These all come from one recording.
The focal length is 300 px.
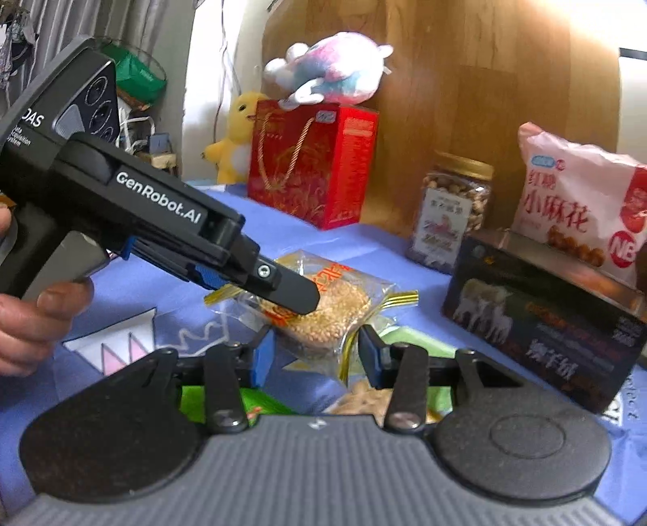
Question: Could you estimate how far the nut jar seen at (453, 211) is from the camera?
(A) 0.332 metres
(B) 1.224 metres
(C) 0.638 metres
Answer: A

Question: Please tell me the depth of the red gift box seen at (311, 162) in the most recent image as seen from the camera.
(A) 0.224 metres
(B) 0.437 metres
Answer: B

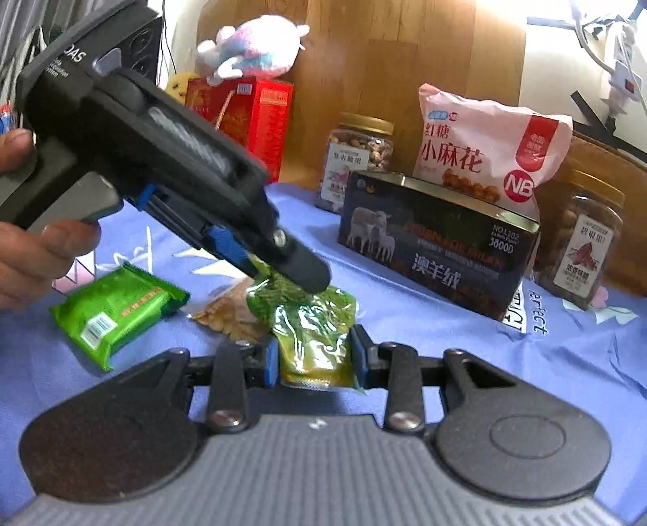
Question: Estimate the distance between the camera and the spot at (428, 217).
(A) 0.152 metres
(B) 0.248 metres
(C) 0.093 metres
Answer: B

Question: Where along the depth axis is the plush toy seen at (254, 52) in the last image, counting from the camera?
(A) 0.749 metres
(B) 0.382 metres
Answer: B

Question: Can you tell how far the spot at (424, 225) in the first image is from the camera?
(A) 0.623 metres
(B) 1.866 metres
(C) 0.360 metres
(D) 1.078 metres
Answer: C

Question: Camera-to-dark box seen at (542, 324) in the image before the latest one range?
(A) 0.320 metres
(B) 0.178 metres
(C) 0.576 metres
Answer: B

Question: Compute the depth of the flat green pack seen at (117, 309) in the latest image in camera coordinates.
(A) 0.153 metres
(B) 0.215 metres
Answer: A

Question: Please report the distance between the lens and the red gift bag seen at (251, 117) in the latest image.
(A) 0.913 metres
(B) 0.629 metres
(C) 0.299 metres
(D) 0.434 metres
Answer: D

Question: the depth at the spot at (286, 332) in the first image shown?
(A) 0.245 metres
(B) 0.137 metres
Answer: B

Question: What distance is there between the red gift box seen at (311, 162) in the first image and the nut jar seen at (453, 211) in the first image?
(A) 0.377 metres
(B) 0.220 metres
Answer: B

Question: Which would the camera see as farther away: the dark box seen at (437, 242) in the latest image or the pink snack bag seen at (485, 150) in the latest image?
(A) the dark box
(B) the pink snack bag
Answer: B

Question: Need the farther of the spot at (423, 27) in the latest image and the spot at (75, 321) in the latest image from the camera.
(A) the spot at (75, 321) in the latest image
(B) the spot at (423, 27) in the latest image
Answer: B

